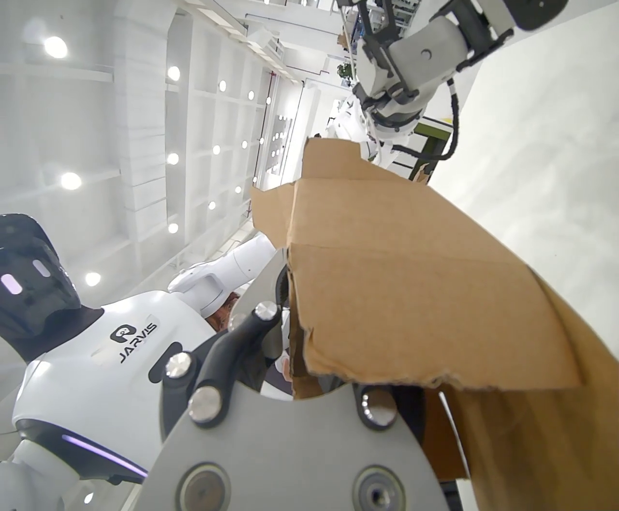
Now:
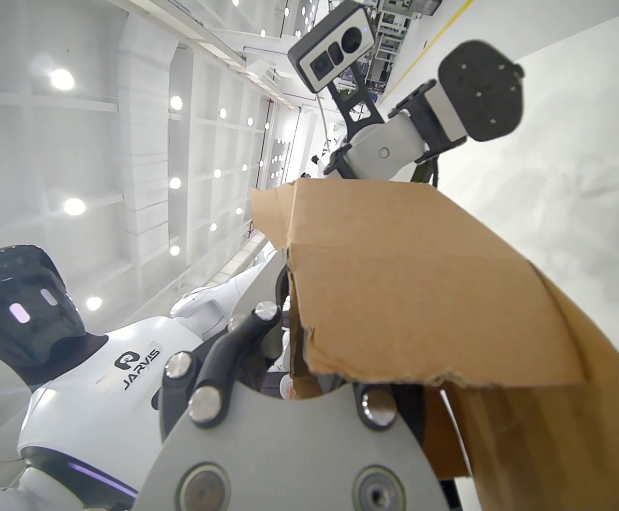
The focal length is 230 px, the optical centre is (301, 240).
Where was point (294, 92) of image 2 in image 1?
[298, 64]
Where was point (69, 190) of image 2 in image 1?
[65, 164]
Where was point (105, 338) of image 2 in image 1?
[101, 311]
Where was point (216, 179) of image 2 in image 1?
[215, 155]
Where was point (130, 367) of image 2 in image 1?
[127, 340]
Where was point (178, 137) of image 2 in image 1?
[176, 110]
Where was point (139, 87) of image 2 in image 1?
[135, 55]
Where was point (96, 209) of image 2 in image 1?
[93, 184]
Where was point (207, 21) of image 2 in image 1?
out of view
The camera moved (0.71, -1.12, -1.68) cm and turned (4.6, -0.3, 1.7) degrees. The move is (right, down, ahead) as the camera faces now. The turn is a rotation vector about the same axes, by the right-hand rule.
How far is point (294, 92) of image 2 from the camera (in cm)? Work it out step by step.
Match in image 1: (298, 64)
Lens distortion: small
Corrected for the turn = (298, 64) rotated by (-4.6, 0.3, -1.7) degrees = (295, 92)
Shift in x = 295 - 294 = 1 px, too small to triangulate
Estimated depth ≈ 644.5 cm
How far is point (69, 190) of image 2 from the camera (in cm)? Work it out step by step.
Match in image 1: (65, 164)
Lens distortion: too large to triangulate
Estimated depth ≈ 315.4 cm
